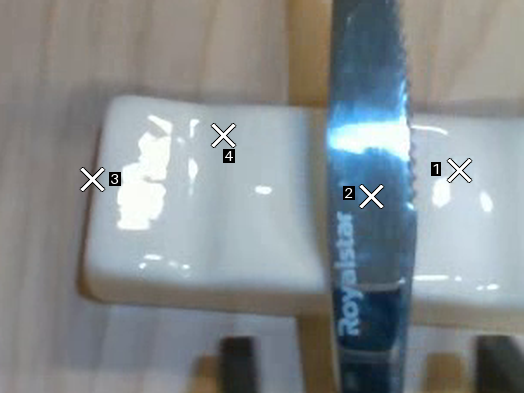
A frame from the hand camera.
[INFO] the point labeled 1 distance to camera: 21.8 centimetres
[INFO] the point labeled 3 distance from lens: 23.5 centimetres
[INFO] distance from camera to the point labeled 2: 20.9 centimetres
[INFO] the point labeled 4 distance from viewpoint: 22.0 centimetres
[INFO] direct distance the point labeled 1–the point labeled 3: 8.0 centimetres
